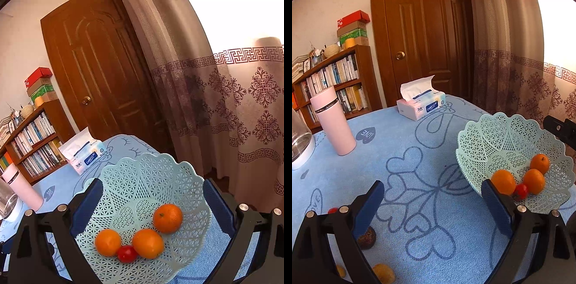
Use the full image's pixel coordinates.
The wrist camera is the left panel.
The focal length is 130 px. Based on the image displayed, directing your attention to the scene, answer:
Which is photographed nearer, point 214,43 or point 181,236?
point 181,236

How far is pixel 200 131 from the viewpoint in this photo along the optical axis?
30.85 inches

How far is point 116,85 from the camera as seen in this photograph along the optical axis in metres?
1.059

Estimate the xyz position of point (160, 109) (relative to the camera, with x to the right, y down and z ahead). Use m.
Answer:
(0.161, -0.289, 1.172)

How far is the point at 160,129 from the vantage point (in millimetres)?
1245

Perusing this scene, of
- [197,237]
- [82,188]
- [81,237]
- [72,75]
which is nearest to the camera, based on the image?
[197,237]

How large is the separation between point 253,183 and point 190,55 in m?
0.743

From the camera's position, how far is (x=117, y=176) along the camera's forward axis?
0.248 metres

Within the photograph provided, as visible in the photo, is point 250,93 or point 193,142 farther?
point 193,142

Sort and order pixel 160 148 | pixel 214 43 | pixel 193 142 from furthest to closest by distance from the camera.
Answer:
pixel 160 148 > pixel 193 142 > pixel 214 43

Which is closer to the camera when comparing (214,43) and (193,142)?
(214,43)

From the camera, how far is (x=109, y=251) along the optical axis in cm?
12.7

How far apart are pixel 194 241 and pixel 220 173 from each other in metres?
0.936

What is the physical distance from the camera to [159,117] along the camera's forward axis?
3.943ft

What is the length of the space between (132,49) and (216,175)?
1.250 metres

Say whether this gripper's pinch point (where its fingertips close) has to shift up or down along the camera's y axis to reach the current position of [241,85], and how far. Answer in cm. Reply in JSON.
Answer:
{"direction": "up", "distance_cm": 22.4}

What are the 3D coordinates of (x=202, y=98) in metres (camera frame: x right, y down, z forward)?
(0.348, -0.256, 0.697)

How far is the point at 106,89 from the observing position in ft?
3.477

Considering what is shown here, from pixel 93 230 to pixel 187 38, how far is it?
2.683 ft

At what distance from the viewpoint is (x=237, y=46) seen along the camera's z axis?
254 mm

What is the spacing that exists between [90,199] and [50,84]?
4.279 feet

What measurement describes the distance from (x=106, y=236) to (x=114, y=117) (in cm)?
109.7

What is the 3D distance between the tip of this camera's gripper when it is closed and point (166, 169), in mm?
89

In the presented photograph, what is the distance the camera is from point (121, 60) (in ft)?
3.204

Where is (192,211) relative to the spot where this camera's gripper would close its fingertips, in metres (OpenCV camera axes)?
(0.051, 0.050, 0.015)

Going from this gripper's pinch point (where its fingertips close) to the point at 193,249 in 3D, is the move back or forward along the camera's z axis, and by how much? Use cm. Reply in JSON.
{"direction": "back", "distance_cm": 4.0}

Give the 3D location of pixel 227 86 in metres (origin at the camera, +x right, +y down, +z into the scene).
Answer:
(0.348, -0.232, 0.443)
